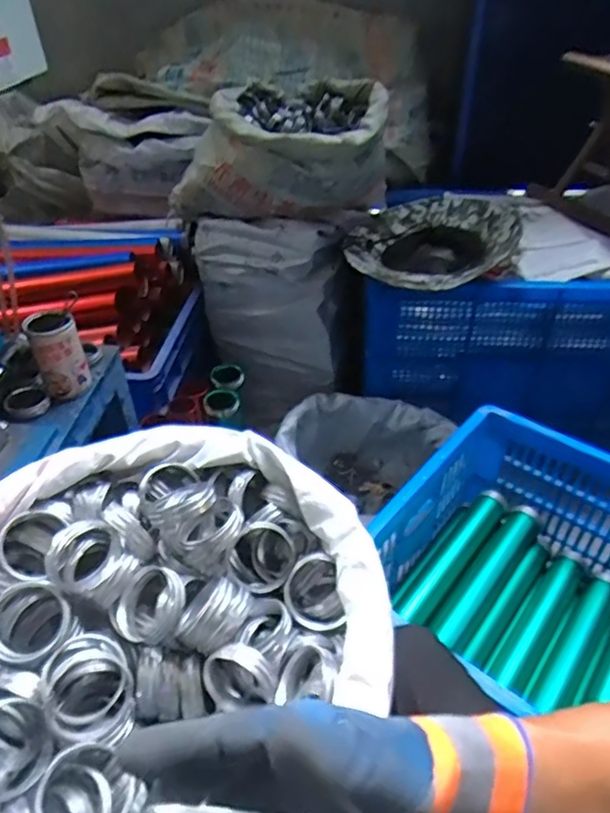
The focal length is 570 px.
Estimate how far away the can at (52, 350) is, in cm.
78.0
